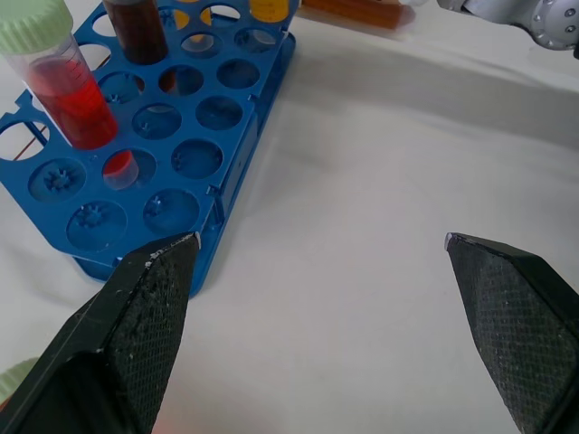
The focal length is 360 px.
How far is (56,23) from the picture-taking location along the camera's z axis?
145 millimetres

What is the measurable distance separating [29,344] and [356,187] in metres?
0.214

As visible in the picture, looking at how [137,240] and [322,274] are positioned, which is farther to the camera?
[322,274]

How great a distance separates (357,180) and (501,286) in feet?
0.588

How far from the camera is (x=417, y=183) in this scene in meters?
0.254

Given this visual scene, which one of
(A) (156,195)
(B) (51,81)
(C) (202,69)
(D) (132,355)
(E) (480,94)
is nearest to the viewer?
(D) (132,355)

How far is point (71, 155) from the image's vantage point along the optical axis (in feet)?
0.637

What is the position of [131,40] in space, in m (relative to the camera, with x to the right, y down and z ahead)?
(-0.094, -0.107, 0.211)

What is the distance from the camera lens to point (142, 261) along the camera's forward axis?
7.3cm

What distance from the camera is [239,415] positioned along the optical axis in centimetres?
17.8

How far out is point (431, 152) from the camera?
268 millimetres

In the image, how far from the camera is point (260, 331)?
19.9 centimetres

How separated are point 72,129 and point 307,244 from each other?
0.475 feet

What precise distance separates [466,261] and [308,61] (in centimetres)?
26.1

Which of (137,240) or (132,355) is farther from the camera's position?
(137,240)

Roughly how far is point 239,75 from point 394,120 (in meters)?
0.125

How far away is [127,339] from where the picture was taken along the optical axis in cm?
6.1

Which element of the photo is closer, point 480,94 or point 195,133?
point 195,133

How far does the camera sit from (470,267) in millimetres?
89

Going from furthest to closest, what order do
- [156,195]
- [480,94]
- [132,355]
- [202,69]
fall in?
[480,94] → [202,69] → [156,195] → [132,355]

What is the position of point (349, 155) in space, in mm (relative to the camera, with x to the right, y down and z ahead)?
(44, -46, 261)

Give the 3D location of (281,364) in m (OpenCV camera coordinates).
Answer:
(-0.004, 0.079, 0.192)

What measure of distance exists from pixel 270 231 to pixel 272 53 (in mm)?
121
